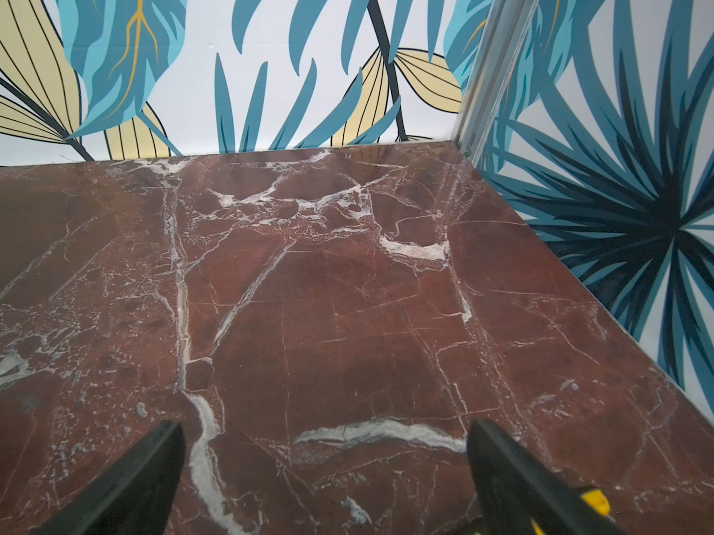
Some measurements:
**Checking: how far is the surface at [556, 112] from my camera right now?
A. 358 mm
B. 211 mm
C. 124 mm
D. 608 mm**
A.

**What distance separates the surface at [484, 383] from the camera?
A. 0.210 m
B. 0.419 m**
A.

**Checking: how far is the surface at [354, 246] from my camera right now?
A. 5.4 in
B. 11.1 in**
B.

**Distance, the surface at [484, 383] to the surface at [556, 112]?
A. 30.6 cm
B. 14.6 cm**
A.

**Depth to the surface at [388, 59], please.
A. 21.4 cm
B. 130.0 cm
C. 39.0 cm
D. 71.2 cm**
C.

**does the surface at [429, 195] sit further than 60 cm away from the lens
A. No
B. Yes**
A.

